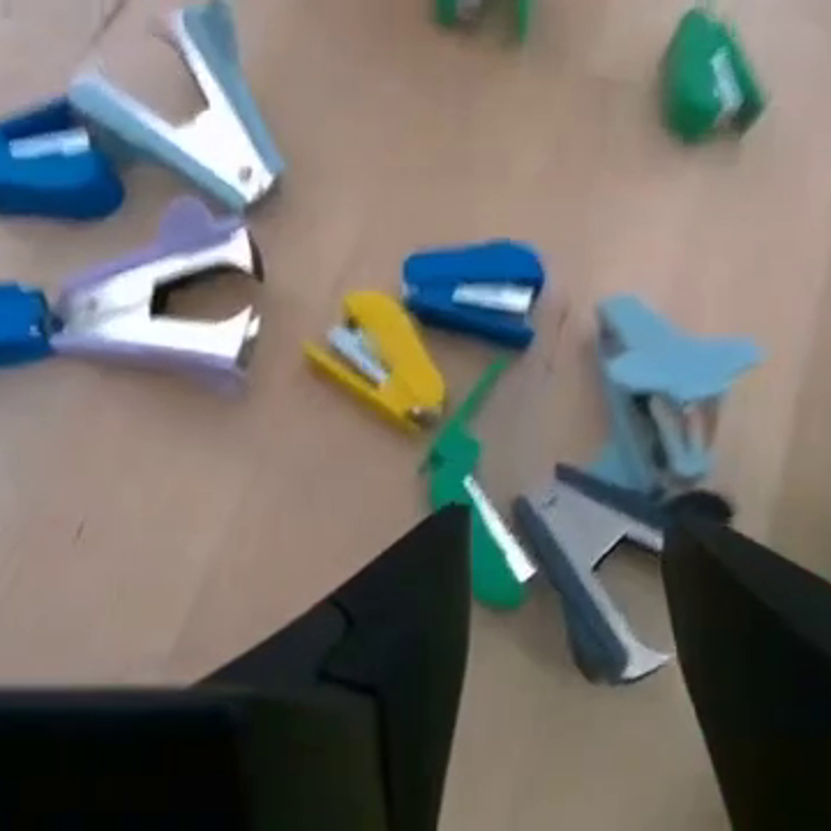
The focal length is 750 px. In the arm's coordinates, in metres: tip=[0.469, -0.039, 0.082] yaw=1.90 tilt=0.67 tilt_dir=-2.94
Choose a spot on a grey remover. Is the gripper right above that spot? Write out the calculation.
Grey remover: at (578, 532)
Where the gripper would land: (516, 587)
Offset right in the picture: about 0.015 m
Offset up in the picture: about 0.014 m
Picture right, in the arm's axes = (cos(yaw), sin(yaw)) = (cos(1.90), sin(1.90)) = (-0.323, 0.946)
Picture up, in the arm's axes = (-sin(yaw), cos(yaw)) = (-0.946, -0.323)
Move = offset right * picture right + offset up * picture up = 0.015 * (-0.323, 0.946) + 0.014 * (-0.946, -0.323) = (-0.018, 0.010) m
Goal = tip + move = (0.469, -0.039) + (-0.018, 0.010) = (0.451, -0.029) m
Distance to move = sqrt((-0.018)^2 + 0.010^2) = 0.021 m
Lined up (within 0.02 m)? 0.021 >= 0.02, so no
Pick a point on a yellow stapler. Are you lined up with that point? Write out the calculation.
Yellow stapler: at (377, 365)
Where the gripper would land: (516, 587)
Offset right in the picture: about -0.037 m
Offset up in the picture: about 0.056 m
Picture right, in the arm's axes = (cos(yaw), sin(yaw)) = (cos(1.90), sin(1.90)) = (-0.323, 0.946)
Picture up, in the arm's axes = (-sin(yaw), cos(yaw)) = (-0.946, -0.323)
Move = offset right * picture right + offset up * picture up = -0.037 * (-0.323, 0.946) + 0.056 * (-0.946, -0.323) = (-0.041, -0.053) m
Goal = tip + move = (0.469, -0.039) + (-0.041, -0.053) = (0.428, -0.092) m
Distance to move = sqrt((-0.041)^2 + (-0.053)^2) = 0.067 m
Lined up (within 0.02 m)? 0.067 >= 0.02, so no
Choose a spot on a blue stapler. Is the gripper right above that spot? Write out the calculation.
Blue stapler: at (474, 292)
Where the gripper would land: (516, 587)
Offset right in the picture: about -0.012 m
Offset up in the picture: about 0.079 m
Picture right, in the arm's axes = (cos(yaw), sin(yaw)) = (cos(1.90), sin(1.90)) = (-0.323, 0.946)
Picture up, in the arm's axes = (-sin(yaw), cos(yaw)) = (-0.946, -0.323)
Move = offset right * picture right + offset up * picture up = -0.012 * (-0.323, 0.946) + 0.079 * (-0.946, -0.323) = (-0.071, -0.037) m
Goal = tip + move = (0.469, -0.039) + (-0.071, -0.037) = (0.398, -0.076) m
Distance to move = sqrt((-0.071)^2 + (-0.037)^2) = 0.080 m
Lined up (within 0.02 m)? 0.080 >= 0.02, so no
